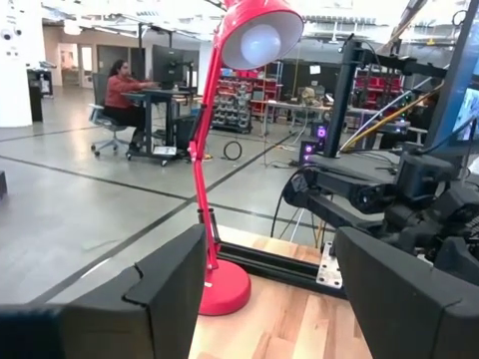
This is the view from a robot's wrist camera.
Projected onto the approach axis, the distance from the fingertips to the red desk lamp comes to 0.383 m.
